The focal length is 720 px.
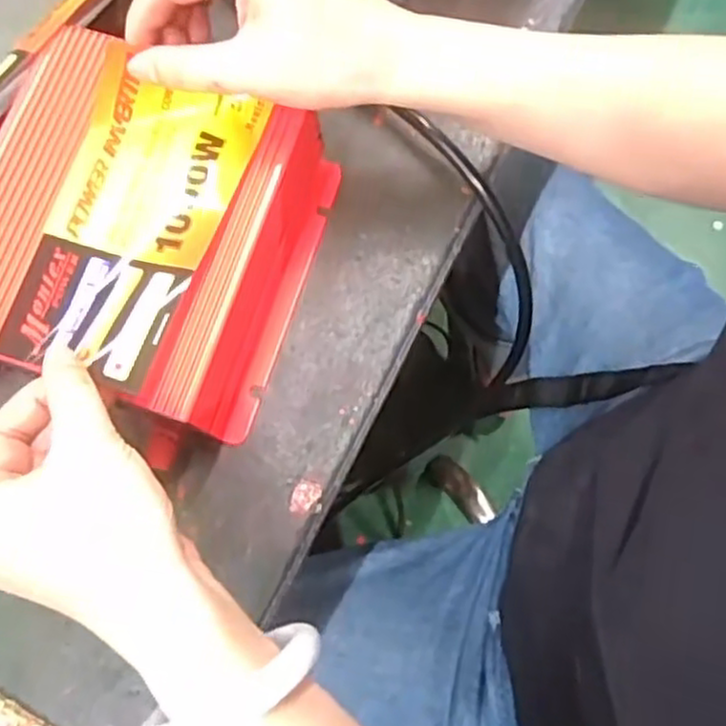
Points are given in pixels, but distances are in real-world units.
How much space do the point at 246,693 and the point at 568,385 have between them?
1.235 ft

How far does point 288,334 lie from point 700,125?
0.220m

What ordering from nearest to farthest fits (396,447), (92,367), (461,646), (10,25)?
(92,367)
(10,25)
(461,646)
(396,447)

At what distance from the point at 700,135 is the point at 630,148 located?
0.096 ft

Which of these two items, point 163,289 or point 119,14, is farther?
point 119,14

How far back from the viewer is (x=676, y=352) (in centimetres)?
53.9

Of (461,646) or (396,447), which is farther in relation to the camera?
(396,447)

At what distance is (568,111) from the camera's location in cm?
32.6

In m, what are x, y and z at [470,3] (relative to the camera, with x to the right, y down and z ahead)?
(0.063, -0.213, 0.422)

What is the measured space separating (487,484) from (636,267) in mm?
541

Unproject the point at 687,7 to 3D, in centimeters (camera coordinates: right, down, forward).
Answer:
(53.6, -59.1, 120.2)

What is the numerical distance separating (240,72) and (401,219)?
13.5 cm

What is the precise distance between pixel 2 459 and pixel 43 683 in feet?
0.434

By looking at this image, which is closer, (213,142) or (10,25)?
(213,142)

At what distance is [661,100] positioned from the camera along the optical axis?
32.5cm

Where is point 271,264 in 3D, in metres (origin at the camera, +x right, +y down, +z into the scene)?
(-0.050, -0.054, 0.389)

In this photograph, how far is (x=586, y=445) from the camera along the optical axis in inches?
16.74

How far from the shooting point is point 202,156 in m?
0.333

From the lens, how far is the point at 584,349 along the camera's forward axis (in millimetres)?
567

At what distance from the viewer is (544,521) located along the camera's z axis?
0.411 meters

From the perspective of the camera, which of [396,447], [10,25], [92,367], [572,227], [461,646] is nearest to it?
[92,367]

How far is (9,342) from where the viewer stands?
314 mm

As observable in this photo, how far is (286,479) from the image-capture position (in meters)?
0.369
